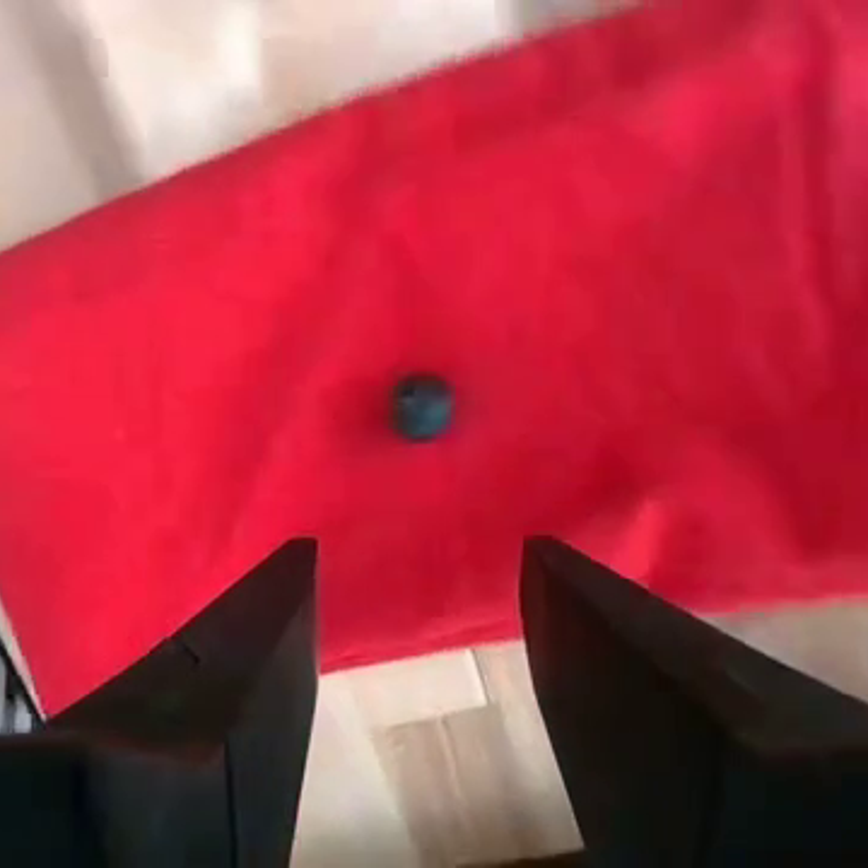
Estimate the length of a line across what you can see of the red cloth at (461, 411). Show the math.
True size ≈ 12.0 cm
Opposite edges: (403, 86), (501, 635)
Size in pixels = √((501 − 403)² + (635 − 86)²) = 558 px
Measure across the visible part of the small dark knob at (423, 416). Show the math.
True size ≈ 1.4 cm
Opposite edges: (423, 374), (423, 440)
Size in pixels = 440 − 374 = 66 px
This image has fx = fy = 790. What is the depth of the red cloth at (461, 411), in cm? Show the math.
Distance = focal length × true size / size in pixels = 790 × 12.0 / 558 = 17.0 cm
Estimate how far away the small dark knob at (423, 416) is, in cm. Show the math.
Distance = focal length × true size / size in pixels = 790 × 1.4 / 66 = 16.8 cm
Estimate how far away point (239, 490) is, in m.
0.19
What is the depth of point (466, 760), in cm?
20.8
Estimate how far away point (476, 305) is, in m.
0.16
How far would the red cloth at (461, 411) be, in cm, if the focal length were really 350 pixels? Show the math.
Distance = focal length × true size / size in pixels = 350 × 12.0 / 558 = 7.5 cm
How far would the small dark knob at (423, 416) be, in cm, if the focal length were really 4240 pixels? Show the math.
Distance = focal length × true size / size in pixels = 4240 × 1.4 / 66 = 89.9 cm
